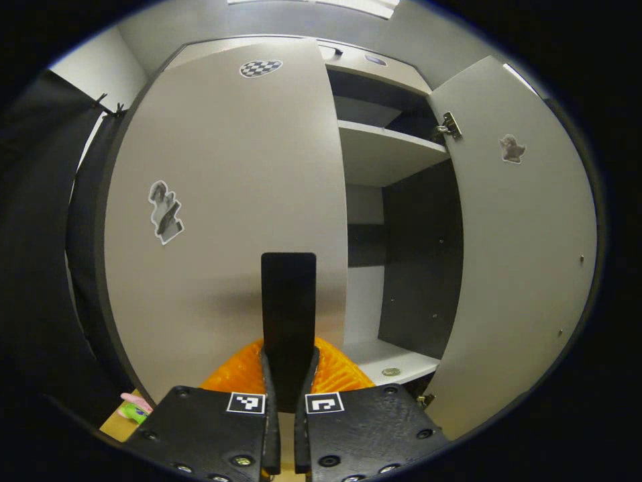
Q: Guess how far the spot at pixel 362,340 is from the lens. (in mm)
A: 549mm.
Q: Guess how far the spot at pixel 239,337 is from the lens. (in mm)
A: 167mm.
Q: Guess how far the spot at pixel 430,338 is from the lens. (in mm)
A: 348mm.
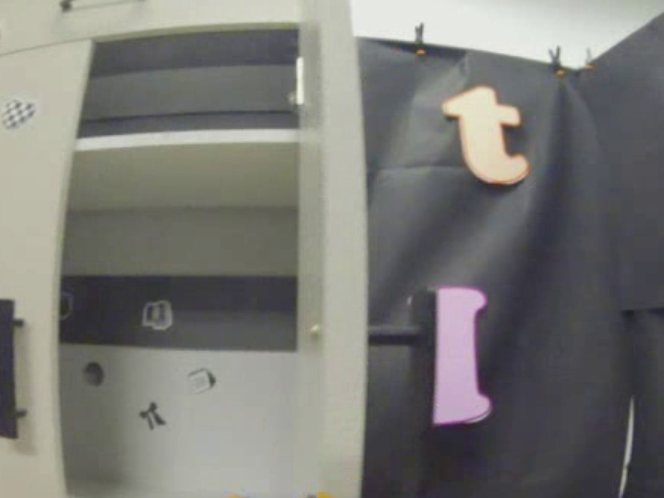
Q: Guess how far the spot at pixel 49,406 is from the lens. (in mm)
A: 147mm.
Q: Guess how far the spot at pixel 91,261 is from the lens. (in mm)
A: 274mm.
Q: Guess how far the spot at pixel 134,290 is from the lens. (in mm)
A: 273mm.
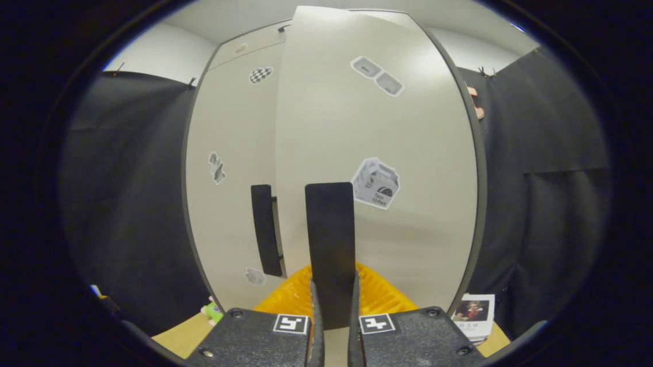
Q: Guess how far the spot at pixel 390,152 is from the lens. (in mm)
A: 163mm.
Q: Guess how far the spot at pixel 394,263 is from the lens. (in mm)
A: 157mm.
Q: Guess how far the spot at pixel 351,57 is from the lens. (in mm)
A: 165mm.
